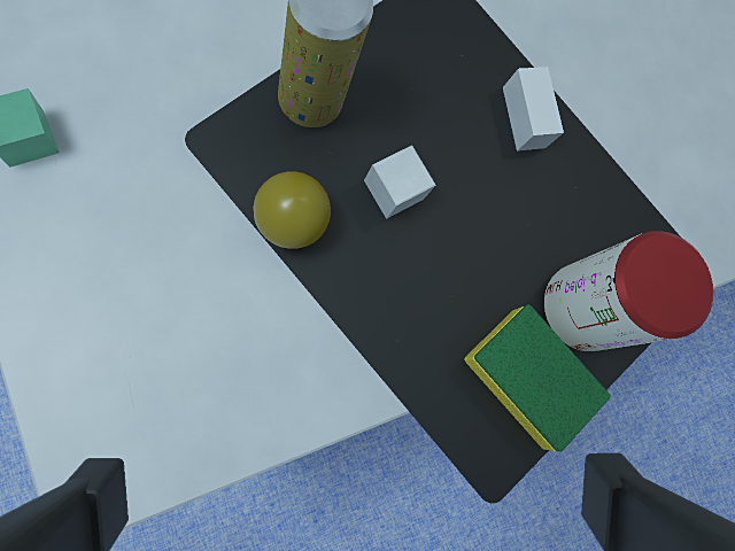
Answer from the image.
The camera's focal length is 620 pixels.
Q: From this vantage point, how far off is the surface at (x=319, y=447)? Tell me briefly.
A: About 0.458 m.
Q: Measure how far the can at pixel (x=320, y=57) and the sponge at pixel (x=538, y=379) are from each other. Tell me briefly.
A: Roughly 0.279 m in a straight line.
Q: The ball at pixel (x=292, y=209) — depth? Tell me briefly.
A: Close to 0.431 m.
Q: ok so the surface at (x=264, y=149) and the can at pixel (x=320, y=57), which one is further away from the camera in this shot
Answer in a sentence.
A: The surface at (x=264, y=149) is more distant.
